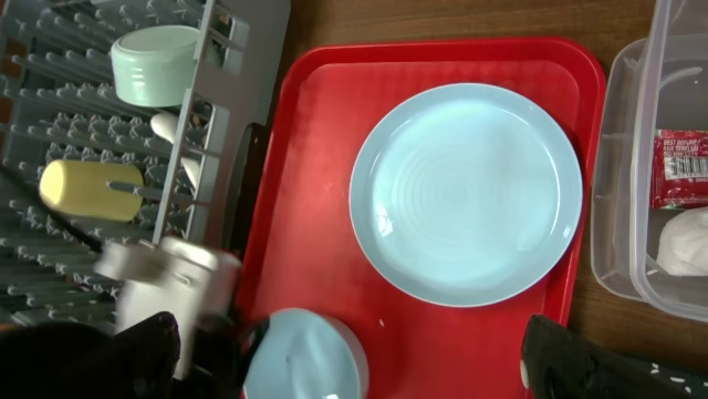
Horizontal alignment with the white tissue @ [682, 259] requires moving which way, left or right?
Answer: Right.
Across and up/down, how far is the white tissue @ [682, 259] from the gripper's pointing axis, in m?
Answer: Right: 0.201 metres; down: 0.053 metres.
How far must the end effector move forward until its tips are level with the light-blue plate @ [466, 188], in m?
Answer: Roughly 0.211 metres.
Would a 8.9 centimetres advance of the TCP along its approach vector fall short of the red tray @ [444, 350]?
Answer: Yes.
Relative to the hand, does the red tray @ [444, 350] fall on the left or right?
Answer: Right.
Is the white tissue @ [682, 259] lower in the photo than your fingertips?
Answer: No.
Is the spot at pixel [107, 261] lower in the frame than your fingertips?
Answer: No.
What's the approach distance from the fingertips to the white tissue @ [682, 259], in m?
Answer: Roughly 0.112 metres.
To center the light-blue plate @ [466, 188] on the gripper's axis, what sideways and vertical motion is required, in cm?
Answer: Right: 9.7 centimetres; down: 4.9 centimetres.
